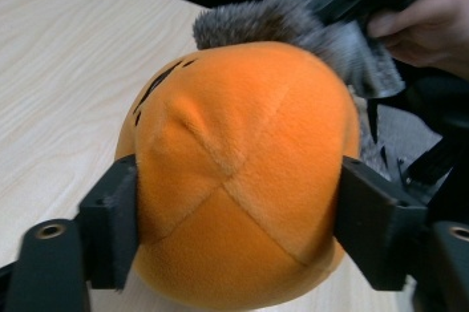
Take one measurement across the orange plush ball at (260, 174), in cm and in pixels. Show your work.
Actual span ~ 6.0 cm
Edge pixels: (138, 191), (341, 163)
Span in pixels = sqrt((341 - 138)**2 + (191 - 163)**2) = 205 px
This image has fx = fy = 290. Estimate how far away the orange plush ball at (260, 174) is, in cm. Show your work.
Depth = focal length * actual span / span in pixels = 290 * 6.0 / 205 = 8.5 cm
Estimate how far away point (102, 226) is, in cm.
6.7
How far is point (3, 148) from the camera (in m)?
0.198
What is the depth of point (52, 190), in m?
0.185
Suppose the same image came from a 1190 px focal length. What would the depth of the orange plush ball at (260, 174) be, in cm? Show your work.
Depth = focal length * actual span / span in pixels = 1190 * 6.0 / 205 = 34.8 cm
